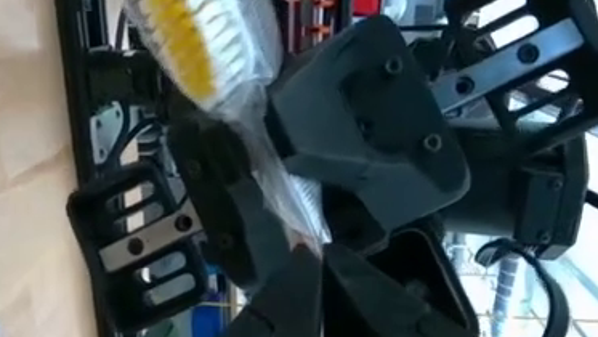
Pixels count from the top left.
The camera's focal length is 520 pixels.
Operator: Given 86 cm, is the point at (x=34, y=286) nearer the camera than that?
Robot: Yep.
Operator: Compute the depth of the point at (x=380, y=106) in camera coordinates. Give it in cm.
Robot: Roughly 15.1 cm.
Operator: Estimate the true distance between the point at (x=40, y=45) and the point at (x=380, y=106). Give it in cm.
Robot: Roughly 39.2 cm.
